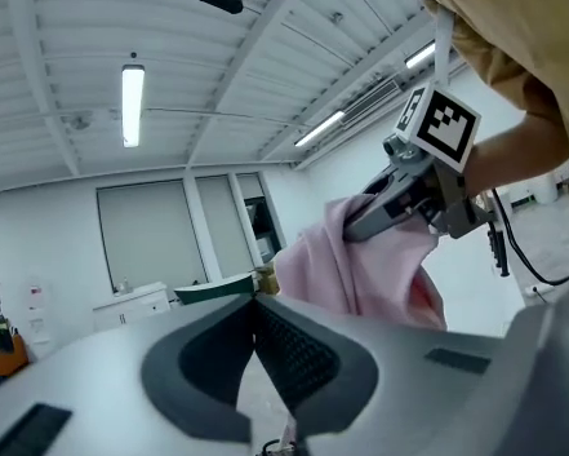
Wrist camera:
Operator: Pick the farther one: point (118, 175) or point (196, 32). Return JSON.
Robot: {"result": "point (118, 175)"}
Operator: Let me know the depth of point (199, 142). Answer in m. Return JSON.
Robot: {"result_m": 2.61}
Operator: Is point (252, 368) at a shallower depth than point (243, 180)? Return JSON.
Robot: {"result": true}
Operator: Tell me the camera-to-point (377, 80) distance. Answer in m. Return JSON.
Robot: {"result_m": 2.76}
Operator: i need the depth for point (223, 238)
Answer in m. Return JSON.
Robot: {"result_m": 3.68}
